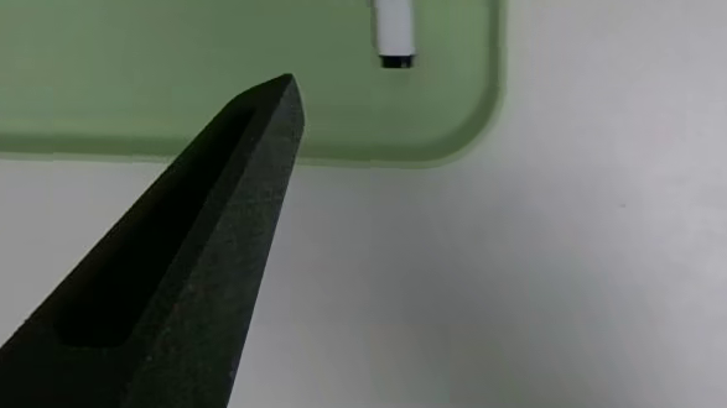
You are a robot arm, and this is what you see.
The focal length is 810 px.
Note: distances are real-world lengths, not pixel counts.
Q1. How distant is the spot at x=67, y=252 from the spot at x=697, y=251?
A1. They're about 261 mm apart.

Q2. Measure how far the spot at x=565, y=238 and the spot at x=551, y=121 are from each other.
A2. Around 49 mm.

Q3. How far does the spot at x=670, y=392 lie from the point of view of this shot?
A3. Depth: 332 mm.

